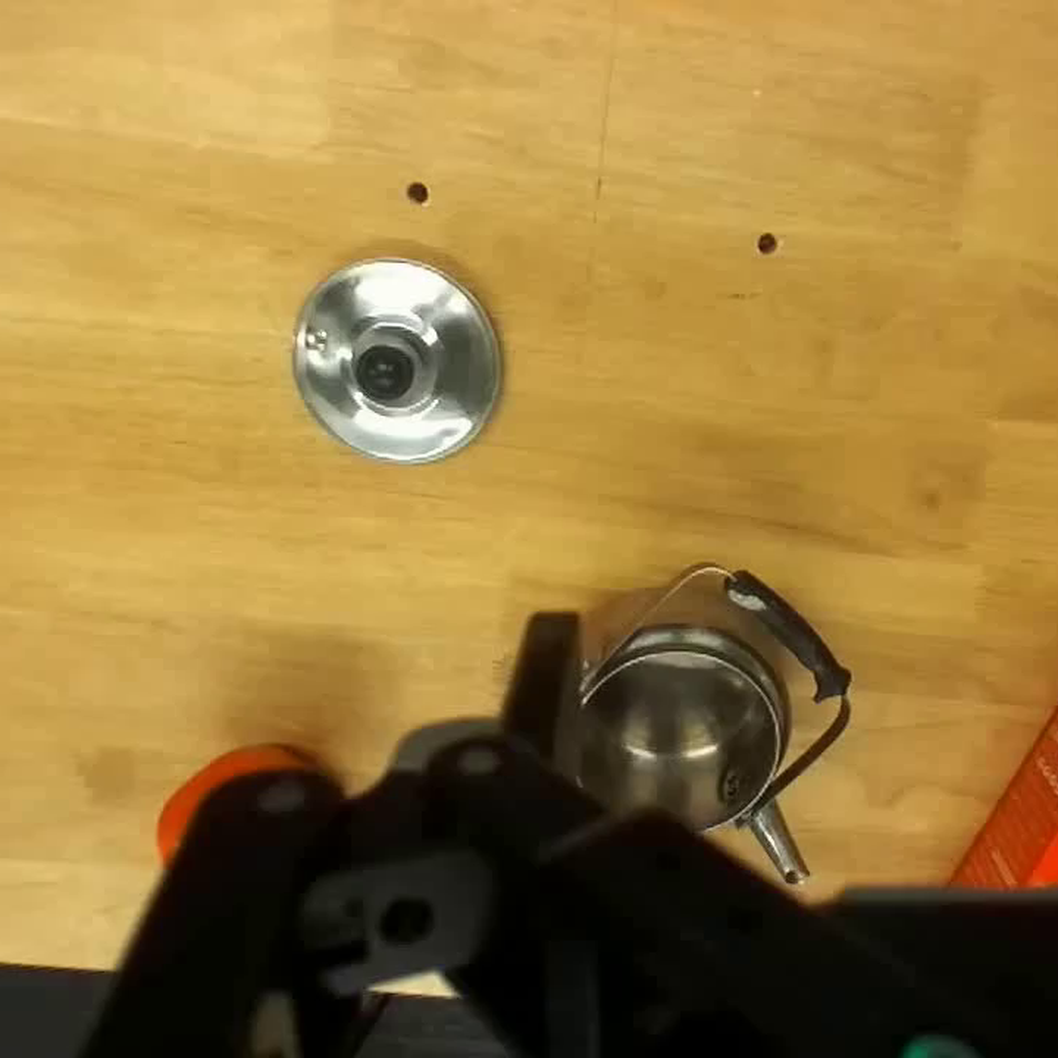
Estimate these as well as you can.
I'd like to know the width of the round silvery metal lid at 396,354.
approximately 9.5 cm
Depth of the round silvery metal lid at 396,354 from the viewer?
approximately 48.2 cm
